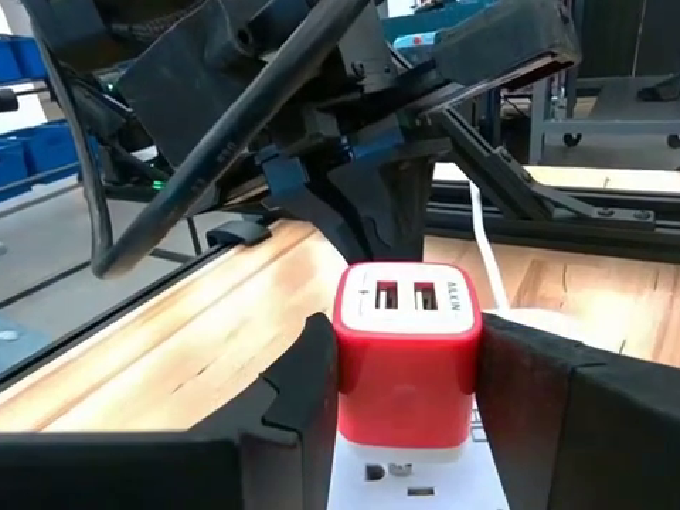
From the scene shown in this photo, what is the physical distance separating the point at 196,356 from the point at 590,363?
0.295 m

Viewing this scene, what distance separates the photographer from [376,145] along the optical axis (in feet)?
0.599

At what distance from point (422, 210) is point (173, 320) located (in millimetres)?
242

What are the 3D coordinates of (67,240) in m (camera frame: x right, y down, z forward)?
(-1.356, -0.074, 2.291)

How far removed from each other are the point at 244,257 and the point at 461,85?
0.316 meters

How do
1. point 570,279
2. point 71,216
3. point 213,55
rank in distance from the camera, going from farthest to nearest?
point 71,216, point 570,279, point 213,55

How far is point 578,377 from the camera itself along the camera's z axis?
0.063 meters

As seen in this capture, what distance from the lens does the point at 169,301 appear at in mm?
393

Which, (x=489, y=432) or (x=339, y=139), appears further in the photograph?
(x=339, y=139)

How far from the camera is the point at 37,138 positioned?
107.45 inches

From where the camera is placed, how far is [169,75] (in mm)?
168

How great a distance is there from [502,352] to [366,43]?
123 millimetres

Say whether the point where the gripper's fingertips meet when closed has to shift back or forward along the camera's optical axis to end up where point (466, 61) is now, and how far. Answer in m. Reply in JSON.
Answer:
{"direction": "forward", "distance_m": 0.052}

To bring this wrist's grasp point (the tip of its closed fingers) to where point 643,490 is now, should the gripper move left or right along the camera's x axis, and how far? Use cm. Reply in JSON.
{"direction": "right", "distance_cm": 2.0}

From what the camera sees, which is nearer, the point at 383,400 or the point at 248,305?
the point at 383,400

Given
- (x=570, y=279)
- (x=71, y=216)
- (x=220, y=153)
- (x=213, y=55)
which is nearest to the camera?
(x=220, y=153)

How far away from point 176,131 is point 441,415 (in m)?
0.140

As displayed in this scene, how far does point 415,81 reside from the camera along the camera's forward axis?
0.564 feet

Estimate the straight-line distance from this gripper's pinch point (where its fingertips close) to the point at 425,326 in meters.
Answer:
0.021

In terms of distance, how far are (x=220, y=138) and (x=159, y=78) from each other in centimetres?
6.1

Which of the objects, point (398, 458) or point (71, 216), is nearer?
point (398, 458)

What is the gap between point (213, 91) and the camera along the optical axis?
16.9 centimetres

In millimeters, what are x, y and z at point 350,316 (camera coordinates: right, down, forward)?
(2, 12, 93)

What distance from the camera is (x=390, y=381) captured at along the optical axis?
92 millimetres

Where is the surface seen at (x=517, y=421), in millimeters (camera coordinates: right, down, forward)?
(29, 27, 74)

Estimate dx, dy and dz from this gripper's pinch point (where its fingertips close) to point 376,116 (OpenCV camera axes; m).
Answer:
(0.002, -0.074, 0.073)

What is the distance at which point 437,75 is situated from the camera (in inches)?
6.59
